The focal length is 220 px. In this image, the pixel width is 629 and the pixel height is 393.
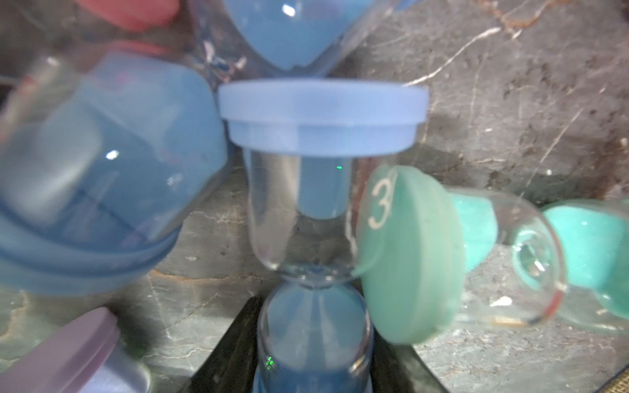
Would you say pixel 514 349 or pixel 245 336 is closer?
pixel 245 336

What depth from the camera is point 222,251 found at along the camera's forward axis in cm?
8.7

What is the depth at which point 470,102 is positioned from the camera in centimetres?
7.3

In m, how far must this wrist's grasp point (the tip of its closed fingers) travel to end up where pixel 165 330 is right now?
0.066

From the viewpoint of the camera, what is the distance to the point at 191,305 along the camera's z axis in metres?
0.094

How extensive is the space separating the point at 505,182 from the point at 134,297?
0.154 meters

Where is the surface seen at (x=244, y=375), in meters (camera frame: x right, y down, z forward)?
(-0.019, 0.049, 0.061)

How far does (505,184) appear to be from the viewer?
3.27 inches

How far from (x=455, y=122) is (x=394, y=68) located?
1.09 inches

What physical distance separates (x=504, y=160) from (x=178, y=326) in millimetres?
147

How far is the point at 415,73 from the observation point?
0.070 m

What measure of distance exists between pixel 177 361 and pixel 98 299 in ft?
0.142

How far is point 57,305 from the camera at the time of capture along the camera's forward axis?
0.091 metres

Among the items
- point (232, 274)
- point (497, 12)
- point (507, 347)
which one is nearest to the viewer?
point (497, 12)

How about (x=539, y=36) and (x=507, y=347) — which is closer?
(x=539, y=36)

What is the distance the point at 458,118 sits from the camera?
0.075 m

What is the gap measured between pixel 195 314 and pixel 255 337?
0.125ft

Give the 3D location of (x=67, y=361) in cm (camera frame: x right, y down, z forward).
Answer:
(-7.6, 5.0, 6.7)

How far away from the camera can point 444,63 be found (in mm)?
70

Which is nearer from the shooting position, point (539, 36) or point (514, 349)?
point (539, 36)

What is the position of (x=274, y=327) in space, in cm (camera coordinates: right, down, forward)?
(-1.3, 4.2, 7.0)

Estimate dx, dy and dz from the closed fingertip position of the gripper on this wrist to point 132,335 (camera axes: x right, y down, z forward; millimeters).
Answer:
(-81, 11, 2)

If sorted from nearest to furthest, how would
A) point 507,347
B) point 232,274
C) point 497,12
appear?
point 497,12, point 232,274, point 507,347

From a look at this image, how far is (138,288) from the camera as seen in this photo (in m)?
0.090

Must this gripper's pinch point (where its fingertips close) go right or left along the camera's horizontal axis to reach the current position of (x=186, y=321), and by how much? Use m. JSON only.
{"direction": "left", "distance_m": 0.056}

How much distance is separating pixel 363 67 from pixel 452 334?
0.391ft

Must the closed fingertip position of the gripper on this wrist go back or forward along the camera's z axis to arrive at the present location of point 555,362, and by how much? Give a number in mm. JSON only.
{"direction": "forward", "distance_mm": 20}
